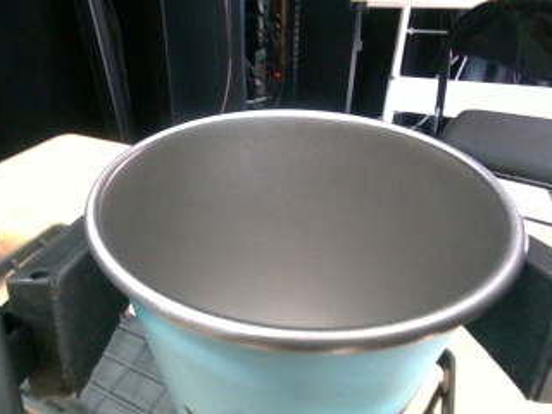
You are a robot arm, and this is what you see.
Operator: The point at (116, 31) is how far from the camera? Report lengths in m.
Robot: 1.333 metres
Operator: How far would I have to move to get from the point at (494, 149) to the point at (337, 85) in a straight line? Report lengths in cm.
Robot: 91.9 centimetres
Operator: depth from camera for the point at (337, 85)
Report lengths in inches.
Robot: 68.3 inches
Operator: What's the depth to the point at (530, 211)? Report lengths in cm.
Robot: 150.0 centimetres
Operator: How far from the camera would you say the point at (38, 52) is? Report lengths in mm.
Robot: 1221 millimetres
